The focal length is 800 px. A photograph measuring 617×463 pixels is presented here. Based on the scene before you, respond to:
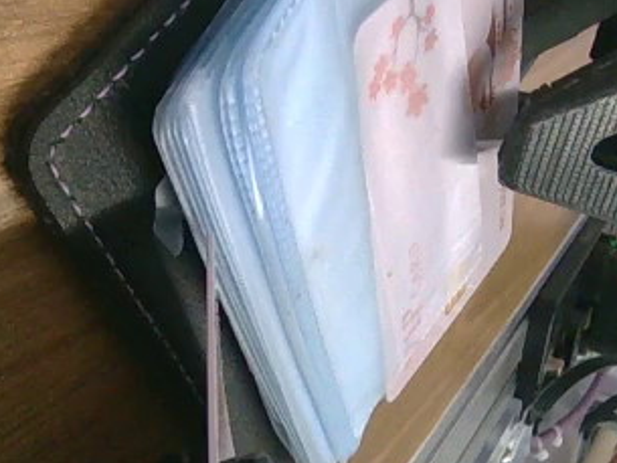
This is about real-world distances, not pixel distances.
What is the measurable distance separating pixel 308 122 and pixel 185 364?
0.112 ft

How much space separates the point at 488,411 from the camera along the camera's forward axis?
34.7 cm

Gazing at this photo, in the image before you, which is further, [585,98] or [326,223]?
[585,98]

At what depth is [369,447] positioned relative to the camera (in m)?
0.207

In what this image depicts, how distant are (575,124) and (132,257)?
0.084 m

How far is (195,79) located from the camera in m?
0.080

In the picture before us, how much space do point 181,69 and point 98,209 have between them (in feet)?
0.056

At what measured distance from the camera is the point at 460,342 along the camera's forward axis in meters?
0.268

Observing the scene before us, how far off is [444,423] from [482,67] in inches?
6.49

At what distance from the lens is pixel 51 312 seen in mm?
85

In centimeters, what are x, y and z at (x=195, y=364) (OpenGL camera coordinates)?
(-1.5, -1.7, -10.2)

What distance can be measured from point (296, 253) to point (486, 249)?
89 millimetres

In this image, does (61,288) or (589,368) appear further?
(589,368)

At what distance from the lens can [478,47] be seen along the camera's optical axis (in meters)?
0.141

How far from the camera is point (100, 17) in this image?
8.0 centimetres

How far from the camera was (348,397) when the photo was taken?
0.446ft

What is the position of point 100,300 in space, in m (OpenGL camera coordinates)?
(-0.024, -0.008, -0.090)

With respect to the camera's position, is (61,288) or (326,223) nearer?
(61,288)

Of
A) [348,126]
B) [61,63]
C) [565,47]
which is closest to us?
[61,63]

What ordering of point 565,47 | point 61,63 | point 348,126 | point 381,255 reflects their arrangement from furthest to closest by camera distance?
point 565,47
point 381,255
point 348,126
point 61,63

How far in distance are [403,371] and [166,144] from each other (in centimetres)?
9.2

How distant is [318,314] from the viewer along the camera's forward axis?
11.6 centimetres

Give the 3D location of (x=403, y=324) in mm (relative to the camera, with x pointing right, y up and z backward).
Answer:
(17, -17, -150)
